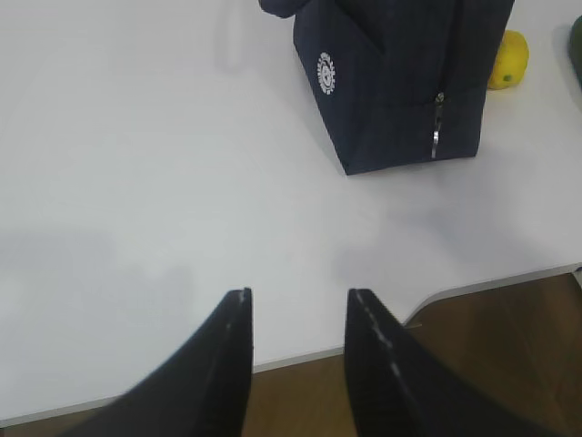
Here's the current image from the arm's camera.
real distance pixel (135,340) to pixel (165,186): 14.3 cm
distance camera to pixel (165,105): 47.7 cm
pixel of the lemon: (508,61)
